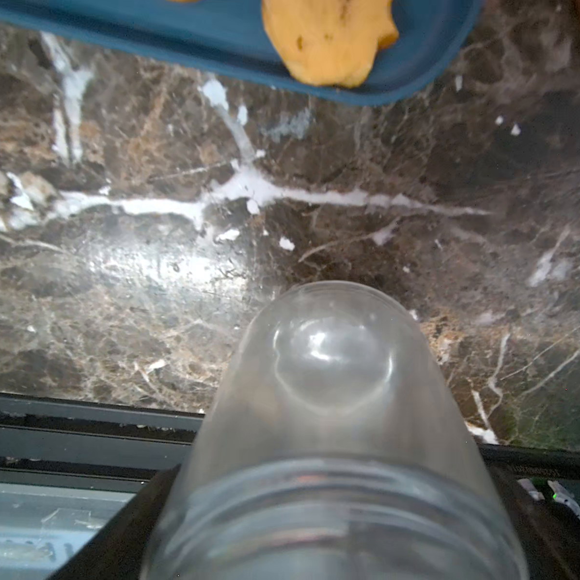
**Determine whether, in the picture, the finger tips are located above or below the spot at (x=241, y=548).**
above

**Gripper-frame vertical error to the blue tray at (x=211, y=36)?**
up 4.4 inches

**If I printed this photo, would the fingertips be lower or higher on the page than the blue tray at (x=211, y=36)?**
lower

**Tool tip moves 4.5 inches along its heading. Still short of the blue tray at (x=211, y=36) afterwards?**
no

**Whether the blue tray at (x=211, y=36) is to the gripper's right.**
no

